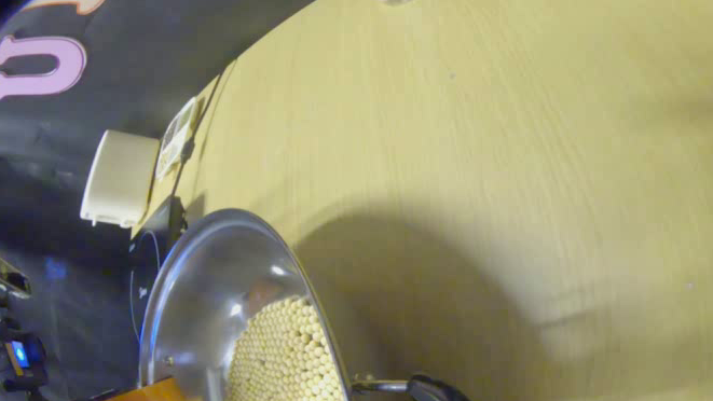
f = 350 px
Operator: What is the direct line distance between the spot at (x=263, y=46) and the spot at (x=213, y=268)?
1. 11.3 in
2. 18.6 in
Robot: 2
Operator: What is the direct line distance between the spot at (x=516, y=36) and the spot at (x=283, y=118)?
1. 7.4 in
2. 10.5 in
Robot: 2
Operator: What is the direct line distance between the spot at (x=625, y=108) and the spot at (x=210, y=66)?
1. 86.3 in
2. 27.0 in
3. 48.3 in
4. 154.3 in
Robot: 2
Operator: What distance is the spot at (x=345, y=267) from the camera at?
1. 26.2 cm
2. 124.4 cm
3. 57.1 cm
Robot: 1
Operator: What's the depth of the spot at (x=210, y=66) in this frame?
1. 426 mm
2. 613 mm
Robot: 2
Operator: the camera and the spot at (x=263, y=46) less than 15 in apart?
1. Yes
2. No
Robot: 2
